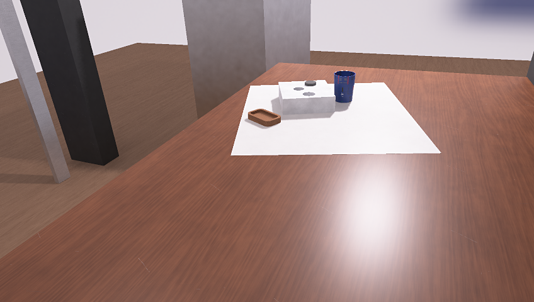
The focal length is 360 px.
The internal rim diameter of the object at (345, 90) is 5.8 cm.
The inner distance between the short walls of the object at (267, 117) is 7.6 cm.
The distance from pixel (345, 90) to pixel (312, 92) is 10.1 cm.
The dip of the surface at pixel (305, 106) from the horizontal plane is 90 deg.
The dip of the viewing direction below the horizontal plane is 27 deg.
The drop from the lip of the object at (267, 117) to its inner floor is 0.8 cm.
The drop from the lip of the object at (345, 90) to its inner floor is 7.7 cm.
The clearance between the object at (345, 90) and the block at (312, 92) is 1.6 cm.
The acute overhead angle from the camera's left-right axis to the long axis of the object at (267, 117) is 50 deg.
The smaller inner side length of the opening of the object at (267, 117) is 3.9 cm.
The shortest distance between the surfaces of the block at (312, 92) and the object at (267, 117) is 3.2 cm.
